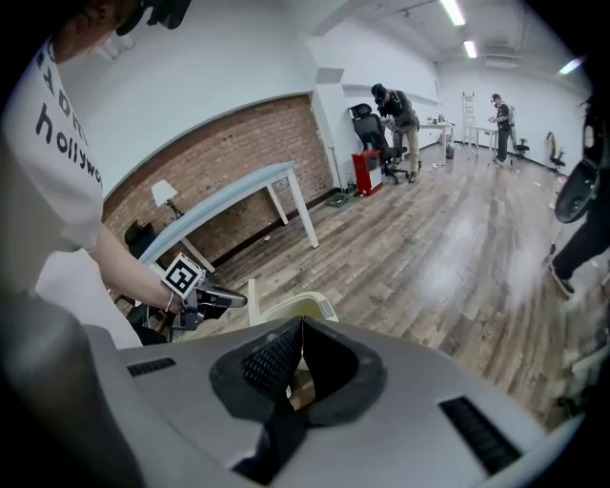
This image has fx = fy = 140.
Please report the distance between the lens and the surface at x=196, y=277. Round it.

0.24 metres

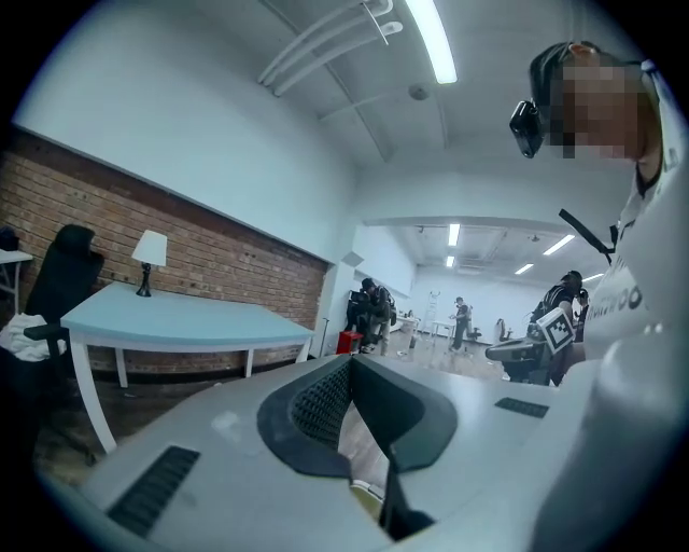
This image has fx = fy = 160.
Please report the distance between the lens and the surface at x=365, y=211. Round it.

2.24 metres

